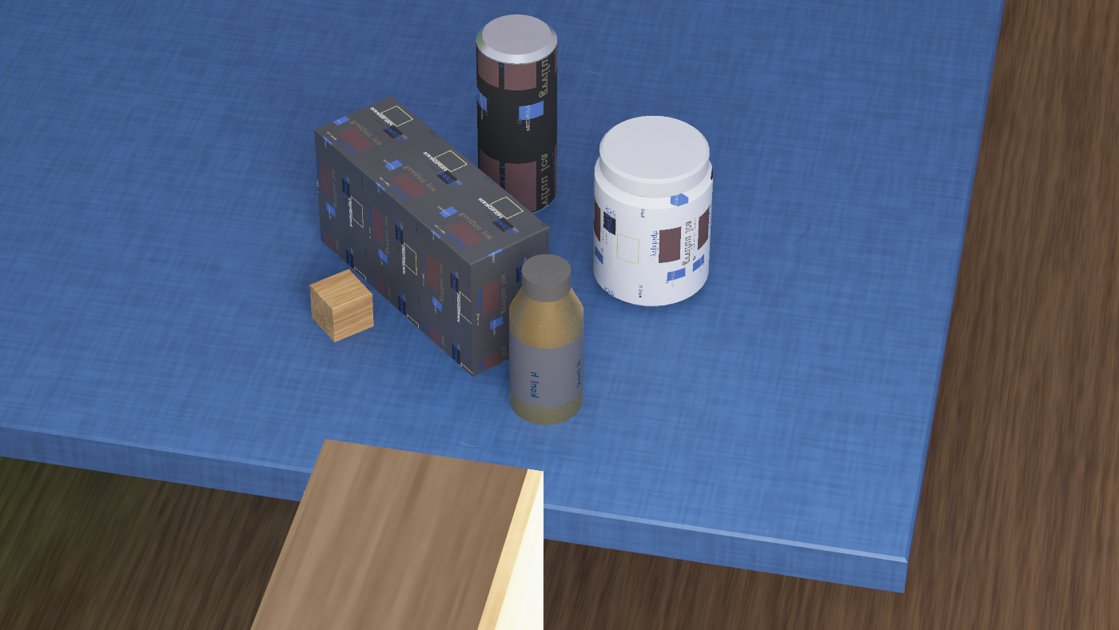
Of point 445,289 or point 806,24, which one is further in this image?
point 806,24

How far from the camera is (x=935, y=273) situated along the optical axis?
2.005 m

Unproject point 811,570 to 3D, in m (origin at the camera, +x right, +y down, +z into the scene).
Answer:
(0.152, 0.154, 1.826)

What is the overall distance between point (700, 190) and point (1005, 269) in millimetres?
1171

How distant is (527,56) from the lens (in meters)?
1.961

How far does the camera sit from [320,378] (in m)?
1.924

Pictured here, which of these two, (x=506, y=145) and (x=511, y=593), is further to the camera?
(x=506, y=145)

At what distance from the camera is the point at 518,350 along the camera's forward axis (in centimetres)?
186.2

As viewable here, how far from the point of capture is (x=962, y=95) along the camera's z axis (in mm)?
2153

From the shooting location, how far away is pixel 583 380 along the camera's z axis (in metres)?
1.924

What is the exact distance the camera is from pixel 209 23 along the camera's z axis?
221.6cm

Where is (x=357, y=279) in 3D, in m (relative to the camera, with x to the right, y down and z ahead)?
(-0.130, -0.023, 1.952)

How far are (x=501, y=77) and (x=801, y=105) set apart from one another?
0.890ft

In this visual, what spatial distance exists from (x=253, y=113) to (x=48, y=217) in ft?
0.572

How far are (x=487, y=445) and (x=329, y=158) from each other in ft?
0.745

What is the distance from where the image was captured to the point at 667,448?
1876 mm

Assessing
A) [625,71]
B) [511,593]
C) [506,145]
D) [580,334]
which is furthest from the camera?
[625,71]
